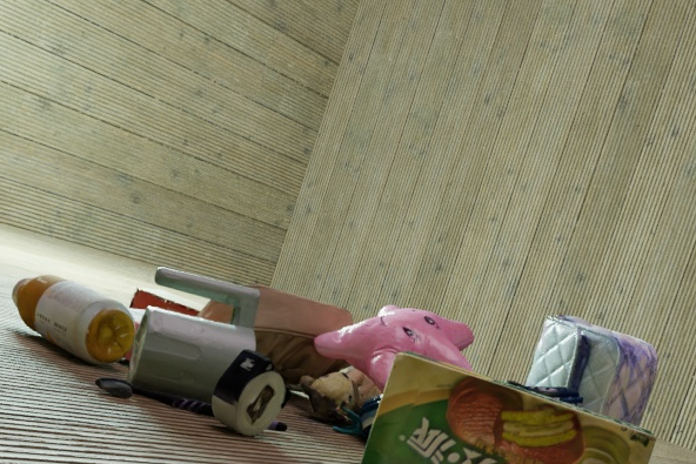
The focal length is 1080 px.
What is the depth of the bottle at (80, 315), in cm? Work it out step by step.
Opposite edges: (12, 290), (132, 345)
True size across the line of sight ~ 13.6 cm
Size in the image = sqrt((132 - 12)**2 + (345 - 290)**2) = 132 px
Depth = focal length * true size / size in the image = 1080 * 13.6 / 132 = 111.3 cm
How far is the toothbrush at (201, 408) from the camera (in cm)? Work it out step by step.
Opposite edges: (94, 383), (285, 424)
True size across the line of sight ~ 17.6 cm
Size in the image = sqrt((285 - 94)**2 + (424 - 383)**2) = 195 px
Depth = focal length * true size / size in the image = 1080 * 17.6 / 195 = 97.5 cm
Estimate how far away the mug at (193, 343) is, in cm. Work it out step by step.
Opposite edges: (210, 277), (182, 398)
True size across the line of sight ~ 11.8 cm
Size in the image = sqrt((210 - 182)**2 + (398 - 277)**2) = 124 px
Depth = focal length * true size / size in the image = 1080 * 11.8 / 124 = 102.8 cm
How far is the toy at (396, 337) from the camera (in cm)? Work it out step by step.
Opposite edges: (327, 357), (461, 322)
True size across the line of sight ~ 15.9 cm
Size in the image = sqrt((461 - 327)**2 + (357 - 322)**2) = 138 px
Depth = focal length * true size / size in the image = 1080 * 15.9 / 138 = 124.4 cm
